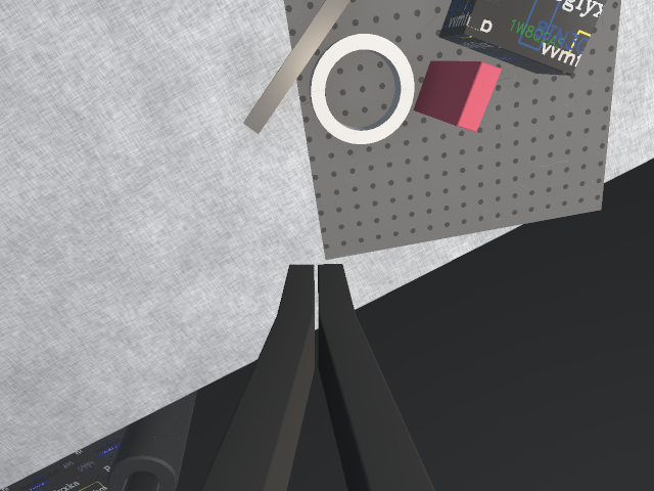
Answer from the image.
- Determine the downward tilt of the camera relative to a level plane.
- 67°
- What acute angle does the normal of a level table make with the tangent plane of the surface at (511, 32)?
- 90°
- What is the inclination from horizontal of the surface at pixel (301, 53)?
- 0°
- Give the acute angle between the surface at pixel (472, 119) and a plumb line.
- 90°
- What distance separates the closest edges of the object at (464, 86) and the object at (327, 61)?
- 1.1 centimeters
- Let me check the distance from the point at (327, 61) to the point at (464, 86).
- 13.5 centimeters
